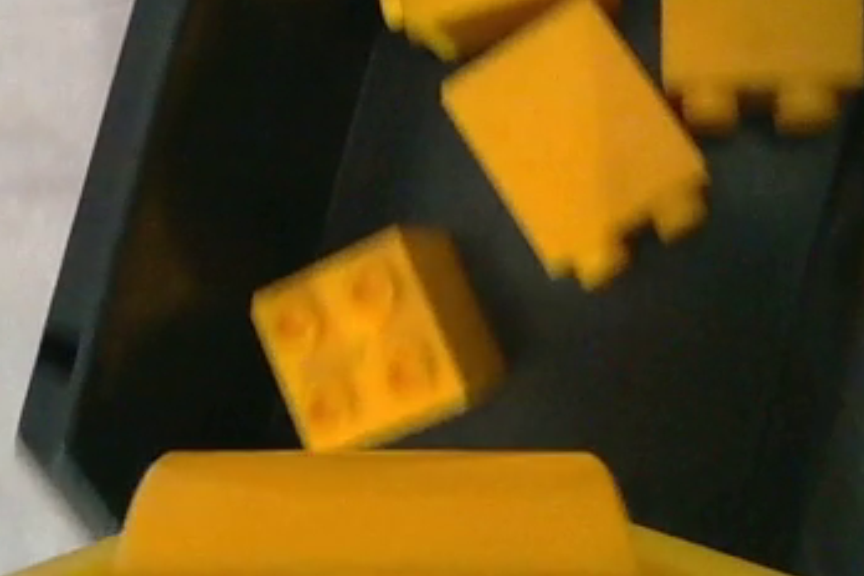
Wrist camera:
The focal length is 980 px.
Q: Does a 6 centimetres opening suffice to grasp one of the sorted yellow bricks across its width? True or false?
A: true
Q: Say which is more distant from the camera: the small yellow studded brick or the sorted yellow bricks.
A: the sorted yellow bricks
